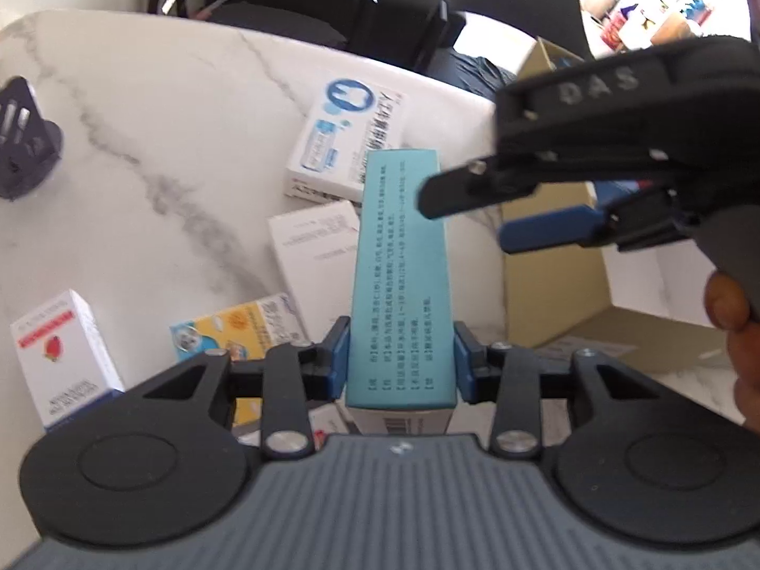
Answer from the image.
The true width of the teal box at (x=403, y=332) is 3.7 cm.
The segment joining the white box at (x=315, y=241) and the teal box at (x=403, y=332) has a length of 13.3 cm.
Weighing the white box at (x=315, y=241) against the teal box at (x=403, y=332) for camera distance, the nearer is the teal box.
